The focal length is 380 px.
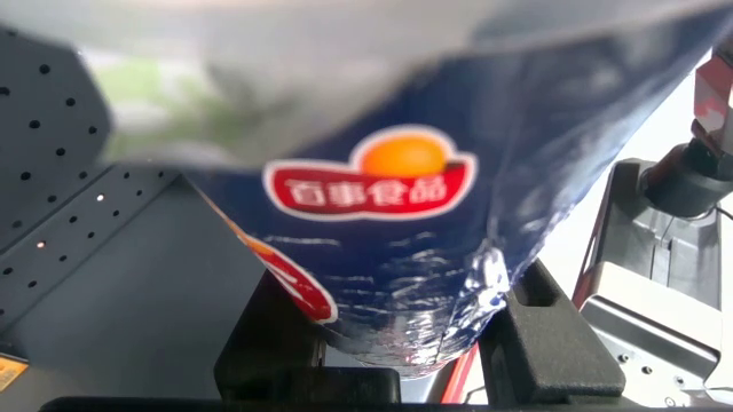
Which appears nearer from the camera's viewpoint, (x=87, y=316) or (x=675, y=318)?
(x=87, y=316)

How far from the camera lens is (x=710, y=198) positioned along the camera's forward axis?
412 millimetres

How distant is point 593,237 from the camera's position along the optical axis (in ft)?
1.49

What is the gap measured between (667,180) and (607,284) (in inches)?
5.87

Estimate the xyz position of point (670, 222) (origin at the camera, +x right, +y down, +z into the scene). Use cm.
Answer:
(36.5, 1.4, 44.4)

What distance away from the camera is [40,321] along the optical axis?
0.26 metres

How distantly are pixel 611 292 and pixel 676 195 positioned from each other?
0.15 metres

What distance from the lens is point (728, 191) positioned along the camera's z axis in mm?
407

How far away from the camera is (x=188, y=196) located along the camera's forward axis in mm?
338

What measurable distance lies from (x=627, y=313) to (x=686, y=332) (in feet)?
0.18

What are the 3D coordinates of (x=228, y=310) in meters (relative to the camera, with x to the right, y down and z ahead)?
(-0.106, 0.077, 0.287)

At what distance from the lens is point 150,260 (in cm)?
29.9

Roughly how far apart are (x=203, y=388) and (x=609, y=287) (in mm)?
399

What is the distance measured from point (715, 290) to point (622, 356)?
0.461ft

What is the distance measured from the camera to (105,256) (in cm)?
29.2

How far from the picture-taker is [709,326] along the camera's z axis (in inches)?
14.84

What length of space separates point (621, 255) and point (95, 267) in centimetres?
51.9

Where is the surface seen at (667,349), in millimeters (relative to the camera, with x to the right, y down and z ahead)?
(304, 140, 373)

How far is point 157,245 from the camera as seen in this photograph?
30.7 centimetres
